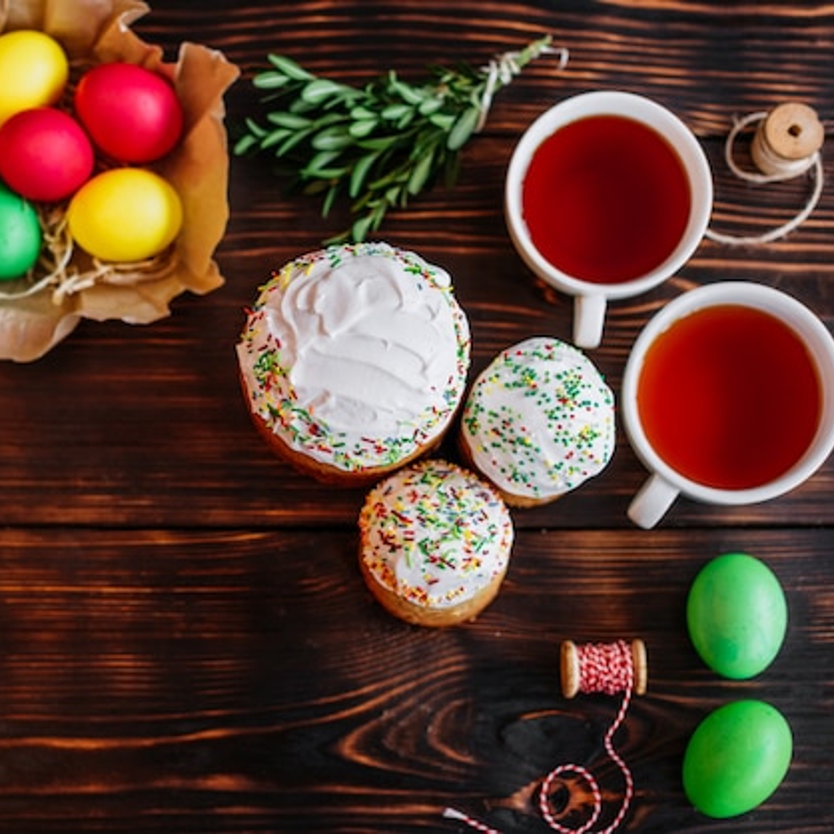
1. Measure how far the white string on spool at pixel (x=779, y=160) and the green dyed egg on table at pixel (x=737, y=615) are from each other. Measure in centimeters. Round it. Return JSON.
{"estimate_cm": 21}
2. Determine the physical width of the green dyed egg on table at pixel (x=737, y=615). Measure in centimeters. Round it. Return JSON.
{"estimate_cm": 4}
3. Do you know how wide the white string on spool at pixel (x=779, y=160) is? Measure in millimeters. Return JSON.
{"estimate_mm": 45}
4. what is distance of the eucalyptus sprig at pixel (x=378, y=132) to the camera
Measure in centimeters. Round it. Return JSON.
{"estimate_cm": 86}
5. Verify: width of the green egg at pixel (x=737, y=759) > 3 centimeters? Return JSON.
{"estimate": true}
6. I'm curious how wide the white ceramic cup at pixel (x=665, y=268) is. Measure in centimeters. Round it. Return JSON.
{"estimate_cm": 9}
